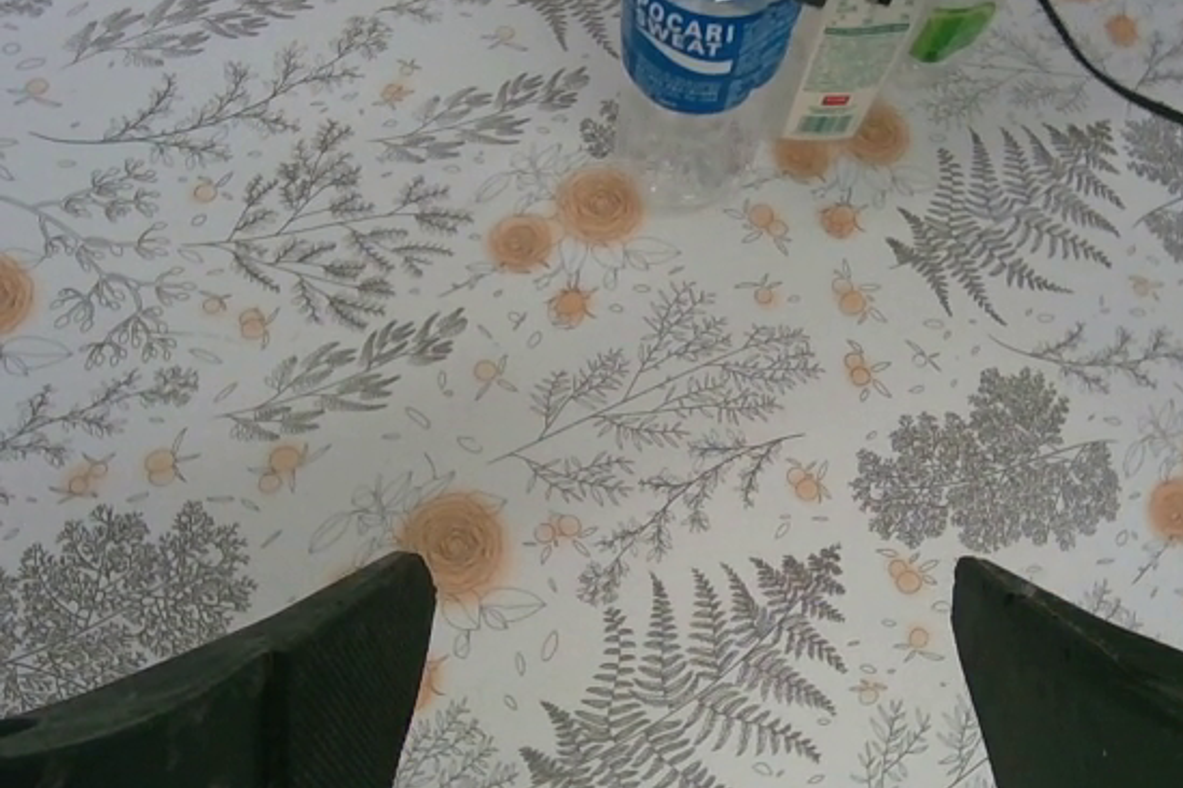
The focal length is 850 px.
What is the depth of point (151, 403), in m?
0.344
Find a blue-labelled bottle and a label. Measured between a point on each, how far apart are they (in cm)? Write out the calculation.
Blue-labelled bottle: pixel (705, 22), depth ≈ 28.3 cm
Label: pixel (697, 63), depth ≈ 29.7 cm
Offset in the image plane ≈ 0.8 cm
Depth offset = 29.7 - 28.3 = 1.4 cm
Straight-line distance = √(offset in the image plane² + depth offset²) = √(0.8² + 1.4²) = 1.6 cm
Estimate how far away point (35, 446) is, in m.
0.334
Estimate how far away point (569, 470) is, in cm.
36.2
